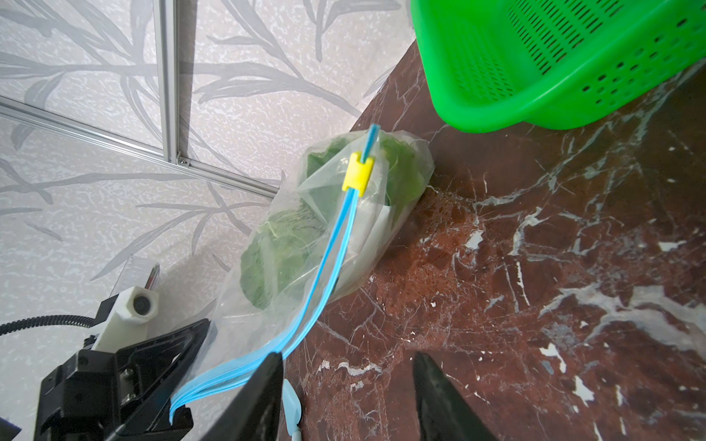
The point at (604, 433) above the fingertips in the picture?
no
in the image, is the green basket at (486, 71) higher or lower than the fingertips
higher
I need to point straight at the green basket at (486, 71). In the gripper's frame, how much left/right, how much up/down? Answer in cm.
right by 12.9 centimetres; up by 10.3 centimetres
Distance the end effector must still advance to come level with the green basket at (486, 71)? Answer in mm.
202 millimetres
